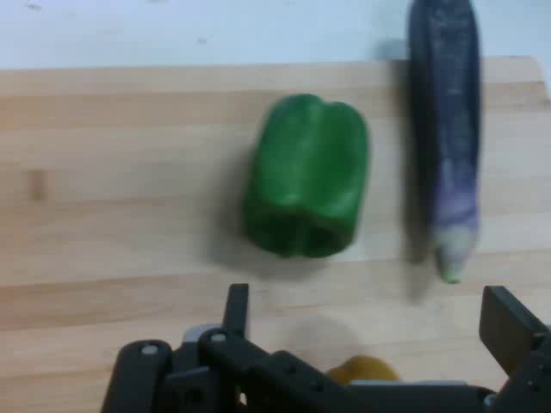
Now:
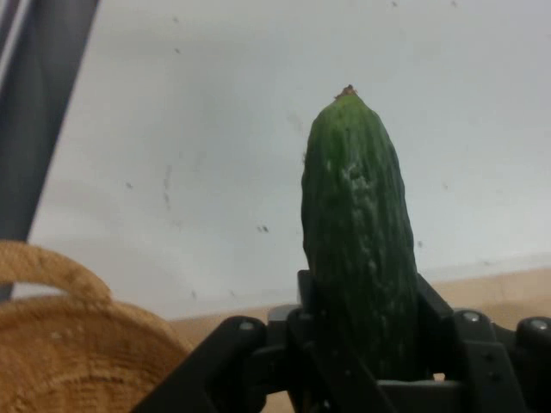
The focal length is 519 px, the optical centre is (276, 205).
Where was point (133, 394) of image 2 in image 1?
out of view
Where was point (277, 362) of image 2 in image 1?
moved
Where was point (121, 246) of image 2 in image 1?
out of view
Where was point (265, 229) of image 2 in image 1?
[34, 4]
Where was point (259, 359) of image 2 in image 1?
moved
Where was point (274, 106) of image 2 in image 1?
out of view
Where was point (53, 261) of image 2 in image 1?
out of view
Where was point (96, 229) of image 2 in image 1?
out of view
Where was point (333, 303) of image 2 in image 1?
moved
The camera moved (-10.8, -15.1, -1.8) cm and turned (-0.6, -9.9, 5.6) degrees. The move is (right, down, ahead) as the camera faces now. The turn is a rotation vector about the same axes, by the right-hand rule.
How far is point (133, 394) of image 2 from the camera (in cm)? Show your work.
Same point in image 1: out of view, so can't triangulate
Estimated depth ≈ 35.5 cm
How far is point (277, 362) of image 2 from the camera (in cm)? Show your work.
Same point in image 1: it moved, so can't triangulate
Estimated depth ≈ 13.0 cm
